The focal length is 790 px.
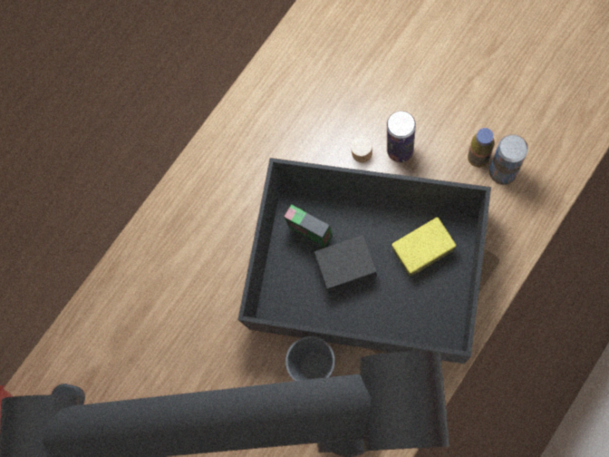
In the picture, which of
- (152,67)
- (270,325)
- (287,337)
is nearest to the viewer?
(270,325)

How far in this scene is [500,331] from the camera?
87.35 inches

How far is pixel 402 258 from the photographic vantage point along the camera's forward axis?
4.723 ft

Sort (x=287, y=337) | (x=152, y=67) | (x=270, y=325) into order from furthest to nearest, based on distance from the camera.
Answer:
(x=152, y=67) > (x=287, y=337) > (x=270, y=325)

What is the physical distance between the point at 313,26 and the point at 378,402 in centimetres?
103.0

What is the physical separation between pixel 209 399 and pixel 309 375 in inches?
23.38

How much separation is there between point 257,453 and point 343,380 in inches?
25.49

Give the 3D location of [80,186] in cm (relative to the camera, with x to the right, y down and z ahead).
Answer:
(-69.6, -13.1, 247.2)

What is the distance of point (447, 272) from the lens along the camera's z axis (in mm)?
1464

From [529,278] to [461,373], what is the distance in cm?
91.7

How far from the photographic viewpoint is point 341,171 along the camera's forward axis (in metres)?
1.419

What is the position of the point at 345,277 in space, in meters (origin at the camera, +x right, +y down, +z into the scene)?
(0.075, 0.088, 1.435)

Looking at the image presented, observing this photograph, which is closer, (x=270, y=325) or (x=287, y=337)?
(x=270, y=325)

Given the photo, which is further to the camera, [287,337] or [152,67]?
[152,67]

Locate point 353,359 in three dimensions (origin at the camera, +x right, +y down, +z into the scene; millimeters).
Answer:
(90, 240, 1442)

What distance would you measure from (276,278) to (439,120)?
1.468 ft

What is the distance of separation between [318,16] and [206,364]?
741 mm

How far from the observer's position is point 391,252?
4.871ft

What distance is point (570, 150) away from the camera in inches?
59.24

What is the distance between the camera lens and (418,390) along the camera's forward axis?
30.90 inches

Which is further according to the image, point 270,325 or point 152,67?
point 152,67

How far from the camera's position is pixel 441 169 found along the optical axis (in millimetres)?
1521

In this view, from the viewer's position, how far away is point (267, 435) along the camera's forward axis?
83.2cm
